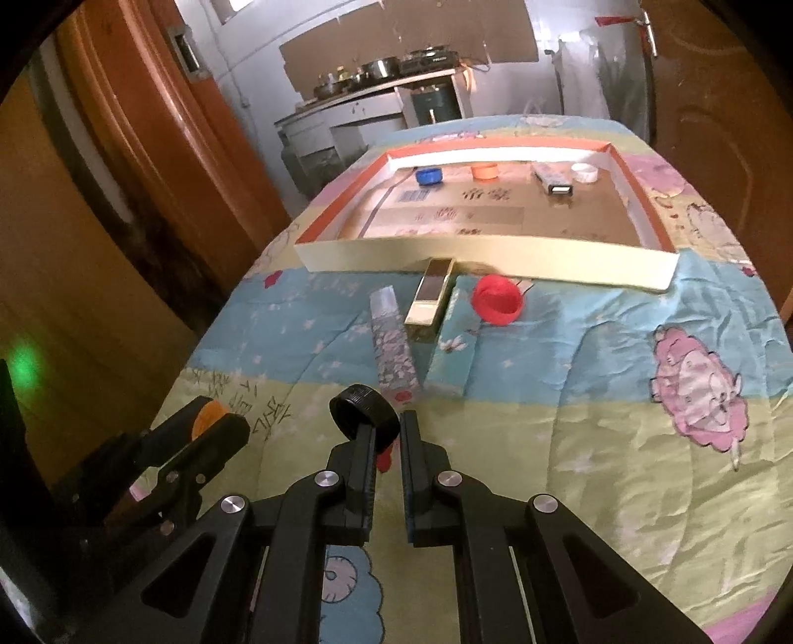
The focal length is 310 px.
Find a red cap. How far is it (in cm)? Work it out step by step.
Pixel: (497, 299)
Opposite edges: (472, 291), (522, 309)
Span in the image = √((522 - 472)² + (309 - 291)²) = 53 px
True span ≈ 3.1 cm
Depth = focal length · true span / span in the image = 310 · 3.1 / 53 = 18.1 cm
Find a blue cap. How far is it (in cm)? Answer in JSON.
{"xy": [428, 176], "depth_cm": 29.7}
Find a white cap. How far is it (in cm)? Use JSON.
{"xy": [585, 172], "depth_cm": 23.2}
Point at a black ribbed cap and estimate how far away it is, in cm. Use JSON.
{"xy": [359, 413], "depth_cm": 11.5}
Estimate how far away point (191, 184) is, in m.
0.25
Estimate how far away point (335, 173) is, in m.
1.90
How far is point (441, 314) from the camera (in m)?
0.18
